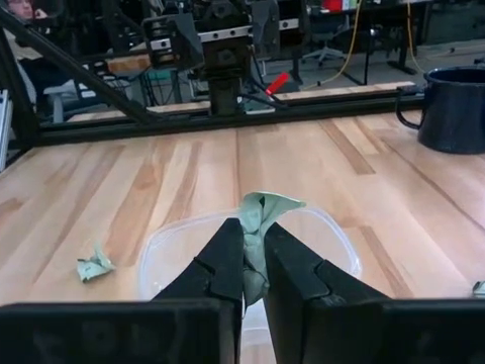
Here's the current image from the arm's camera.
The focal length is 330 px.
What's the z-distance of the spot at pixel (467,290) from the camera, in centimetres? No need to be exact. 24 centimetres
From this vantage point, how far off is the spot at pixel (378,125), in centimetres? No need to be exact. 53 centimetres
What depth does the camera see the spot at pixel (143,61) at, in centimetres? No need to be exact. 141 centimetres
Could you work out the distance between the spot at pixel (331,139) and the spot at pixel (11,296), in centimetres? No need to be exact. 43 centimetres
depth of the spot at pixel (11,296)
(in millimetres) 267 millimetres
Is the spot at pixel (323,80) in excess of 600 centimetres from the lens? no
